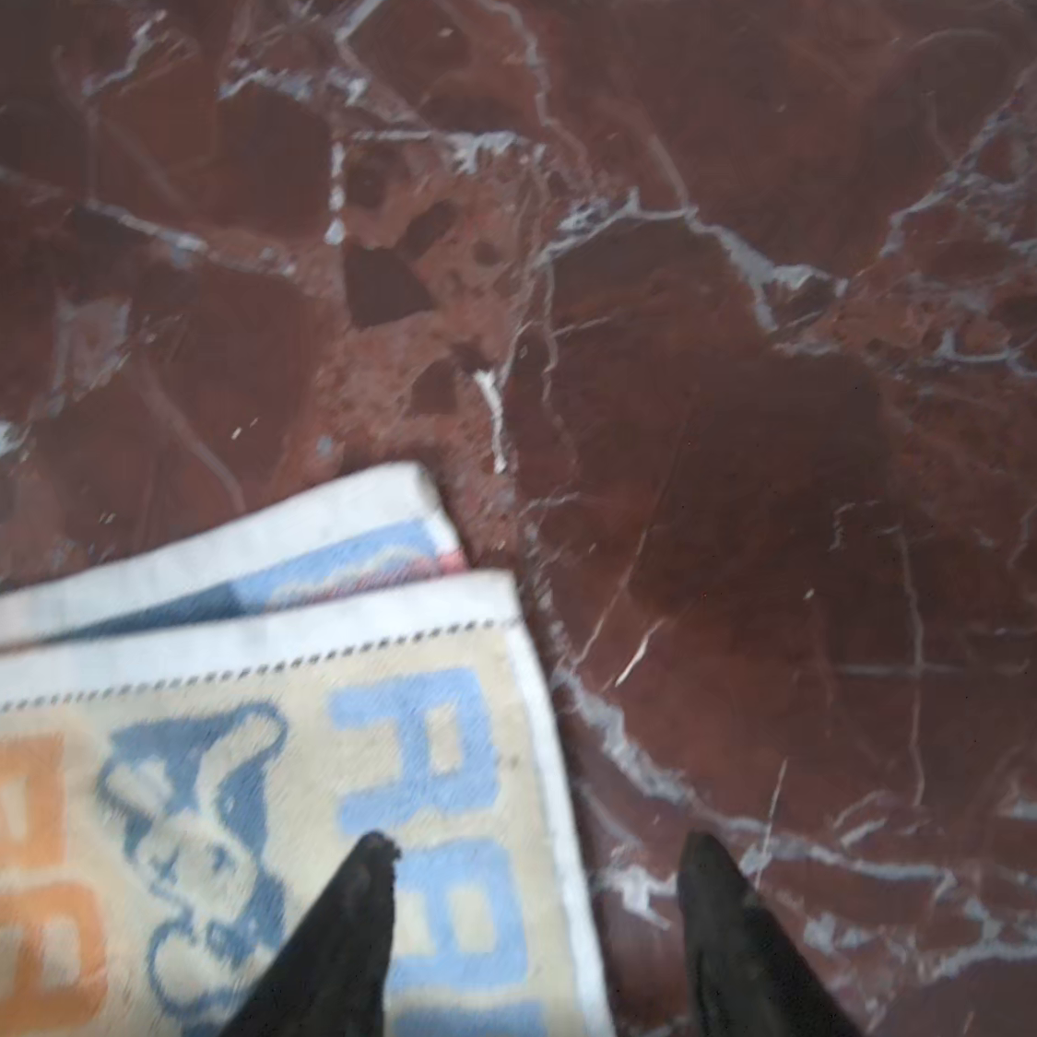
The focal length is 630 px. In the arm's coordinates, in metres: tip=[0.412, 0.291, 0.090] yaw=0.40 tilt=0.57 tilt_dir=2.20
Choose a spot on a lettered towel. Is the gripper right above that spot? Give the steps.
Lettered towel: pixel (20, 850)
Going straight down, the gripper lands at: (561, 734)
Gap right in the picture ≈ -0.157 m
Gap up in the picture ≈ -0.035 m
Picture right, in the arm's axes = (cos(yaw), sin(yaw)) = (cos(0.40), sin(0.40)) = (0.921, 0.389)
Picture up, in the arm's axes = (-sin(yaw), cos(yaw)) = (-0.389, 0.921)
Move = gap right * picture right + gap up * picture up = -0.157 * (0.921, 0.389) + (-0.035) * (-0.389, 0.921) = (-0.131, -0.093) m
Target = tip + move = (0.412, 0.291) + (-0.131, -0.093) = (0.281, 0.198) m
Length of the move = sqrt((-0.131)^2 + (-0.093)^2) = 0.161 m
Lined up (within 0.02 m)? 0.161 >= 0.02, so no
